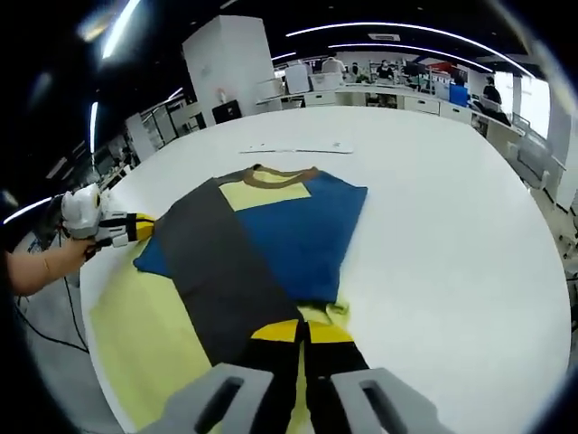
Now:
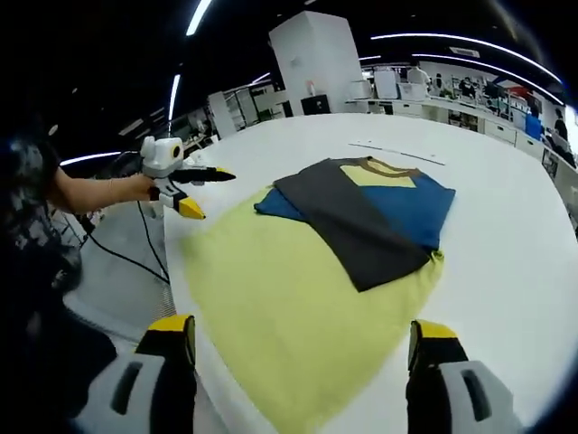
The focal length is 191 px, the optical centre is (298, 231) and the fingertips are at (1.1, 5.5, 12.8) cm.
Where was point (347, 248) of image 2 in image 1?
[207, 319]
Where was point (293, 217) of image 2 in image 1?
[162, 274]
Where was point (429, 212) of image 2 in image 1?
[326, 232]
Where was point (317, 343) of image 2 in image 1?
out of view
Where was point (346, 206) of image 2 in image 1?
[213, 248]
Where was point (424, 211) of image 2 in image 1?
[318, 232]
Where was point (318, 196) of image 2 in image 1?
[187, 239]
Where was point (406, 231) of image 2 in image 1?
[290, 276]
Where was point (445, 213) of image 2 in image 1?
[351, 230]
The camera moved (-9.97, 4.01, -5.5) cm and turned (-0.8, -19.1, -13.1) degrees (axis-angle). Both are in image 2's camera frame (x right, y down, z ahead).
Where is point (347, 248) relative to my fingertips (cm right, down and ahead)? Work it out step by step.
Same point in image 1: (207, 319)
Lens distortion: too large to triangulate
Estimated depth ≈ 22.4 cm
Right of the camera = (x − centre x) × depth / focal length = (347 − 298) × 22.4 / 191 = 5.7 cm
Down from the camera = (y − centre y) × depth / focal length = (248 − 231) × 22.4 / 191 = 2.0 cm
Offset = (right, down, depth) − fingertips = (5.7, 2.0, 22.4) − (1.1, 5.5, 12.8) = (4.6, -3.5, 9.6) cm
Between the fingers? no
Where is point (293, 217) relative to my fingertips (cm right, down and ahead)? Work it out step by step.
Same point in image 1: (162, 274)
Lens distortion: too large to triangulate
Estimated depth ≈ 29.8 cm
Right of the camera = (x − centre x) × depth / focal length = (293 − 298) × 29.8 / 191 = -0.8 cm
Down from the camera = (y − centre y) × depth / focal length = (217 − 231) × 29.8 / 191 = -2.2 cm
Offset = (right, down, depth) − fingertips = (-0.8, -2.2, 29.8) − (1.1, 5.5, 12.8) = (-1.9, -7.7, 17.0) cm
Between the fingers? no
